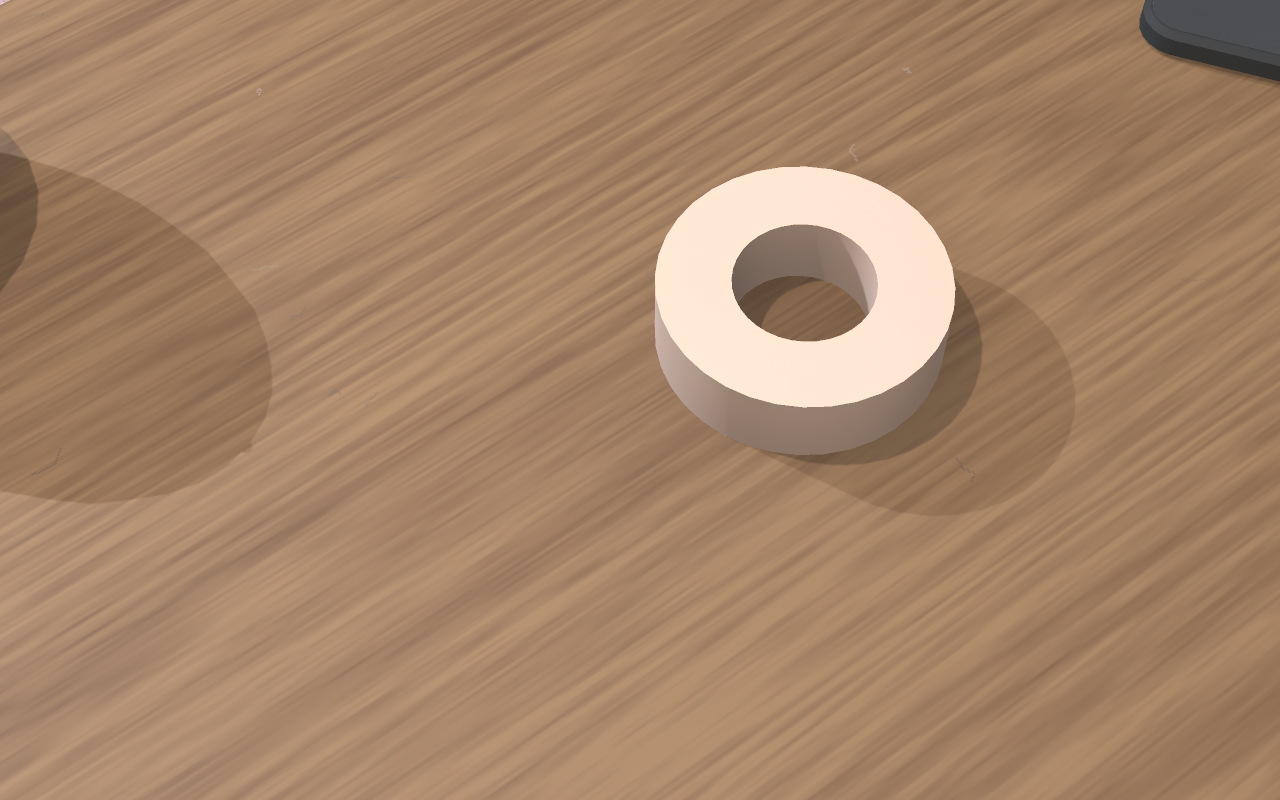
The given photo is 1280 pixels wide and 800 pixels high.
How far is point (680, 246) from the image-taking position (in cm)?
42.7

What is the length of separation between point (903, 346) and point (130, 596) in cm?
17.1

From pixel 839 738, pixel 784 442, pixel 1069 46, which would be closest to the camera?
pixel 839 738

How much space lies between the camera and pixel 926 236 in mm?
428

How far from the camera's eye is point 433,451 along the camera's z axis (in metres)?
0.420

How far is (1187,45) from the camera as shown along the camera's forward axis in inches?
18.78

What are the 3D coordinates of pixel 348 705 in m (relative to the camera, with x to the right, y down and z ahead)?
(-0.059, 0.061, 0.387)

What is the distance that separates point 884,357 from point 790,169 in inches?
2.17

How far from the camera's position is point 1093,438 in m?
0.421

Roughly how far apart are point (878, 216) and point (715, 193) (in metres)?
0.037

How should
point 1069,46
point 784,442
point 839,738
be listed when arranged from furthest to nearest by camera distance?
1. point 1069,46
2. point 784,442
3. point 839,738

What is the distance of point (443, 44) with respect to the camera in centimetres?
48.7

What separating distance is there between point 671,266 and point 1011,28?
12.7cm

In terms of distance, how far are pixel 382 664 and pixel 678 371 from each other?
0.294 feet

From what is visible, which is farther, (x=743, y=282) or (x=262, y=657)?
(x=743, y=282)

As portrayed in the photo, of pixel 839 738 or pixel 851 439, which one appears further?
pixel 851 439

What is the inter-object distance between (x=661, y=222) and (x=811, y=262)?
0.038 m

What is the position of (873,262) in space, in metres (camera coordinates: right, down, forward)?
(0.051, -0.030, 0.424)

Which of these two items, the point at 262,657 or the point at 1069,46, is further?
the point at 1069,46

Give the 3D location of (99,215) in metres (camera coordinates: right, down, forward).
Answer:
(-0.128, -0.044, 0.457)

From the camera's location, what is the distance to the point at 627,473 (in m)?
0.417

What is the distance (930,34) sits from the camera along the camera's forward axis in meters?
0.488

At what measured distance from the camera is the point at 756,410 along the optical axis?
0.408 meters
